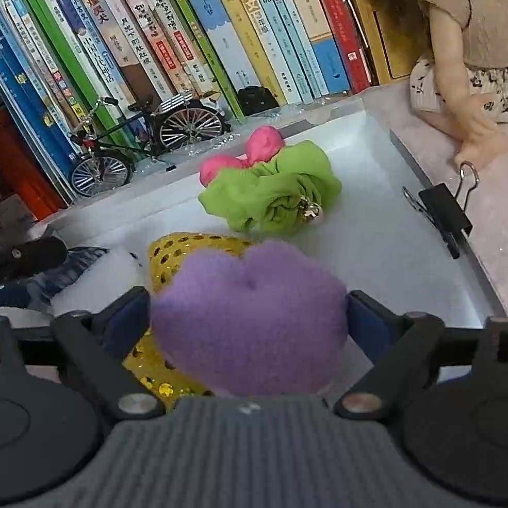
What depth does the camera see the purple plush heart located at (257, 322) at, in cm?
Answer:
12.5 centimeters.
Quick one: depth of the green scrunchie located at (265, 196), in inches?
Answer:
Looks like 8.0 inches.
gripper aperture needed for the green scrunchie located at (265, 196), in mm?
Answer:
Maybe 47 millimeters.
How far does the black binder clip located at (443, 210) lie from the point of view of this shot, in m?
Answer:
I'd say 0.164 meters.
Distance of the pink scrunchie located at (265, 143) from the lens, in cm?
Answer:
26.2 centimeters.
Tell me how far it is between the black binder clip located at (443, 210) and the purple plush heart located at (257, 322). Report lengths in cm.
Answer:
Roughly 10.3 centimeters in a straight line.
